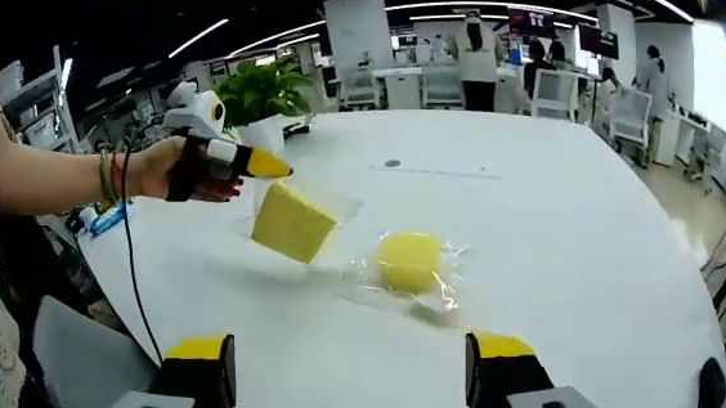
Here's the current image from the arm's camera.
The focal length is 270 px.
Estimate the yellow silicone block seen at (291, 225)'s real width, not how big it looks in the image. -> 7.9 cm
